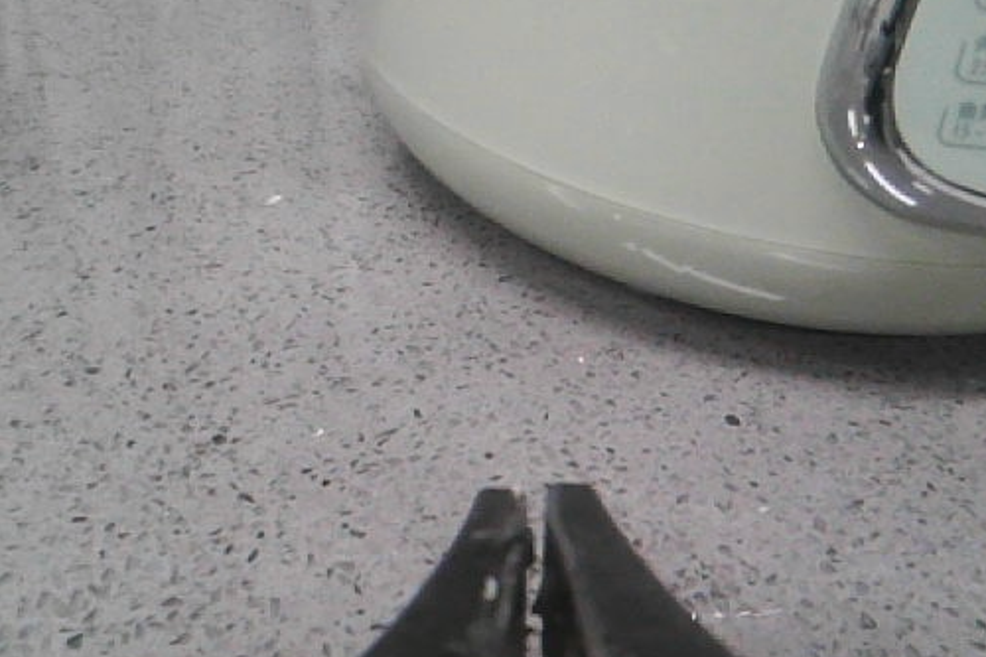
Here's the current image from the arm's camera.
Q: Say the move that gets the fingers lined up with the pot at (632,72). Report lengths in centimetres. Positive means right and up.
A: (2.1, 5.2)
Q: Along the gripper's pointing direction, would the pot at (632,72) lie beyond a 20 cm advance? (Y/N)
A: N
